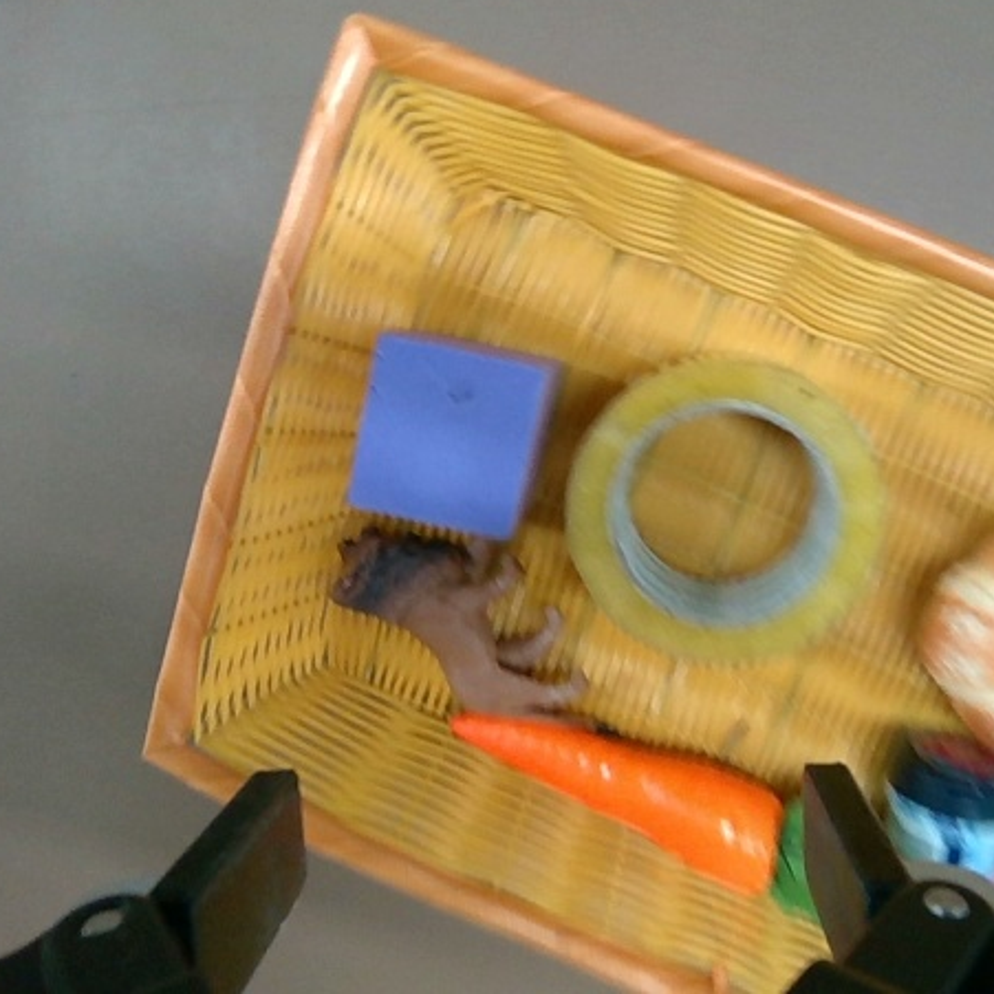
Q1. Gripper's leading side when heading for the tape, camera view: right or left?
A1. right

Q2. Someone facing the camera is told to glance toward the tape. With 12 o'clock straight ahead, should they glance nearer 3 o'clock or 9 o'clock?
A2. 9 o'clock

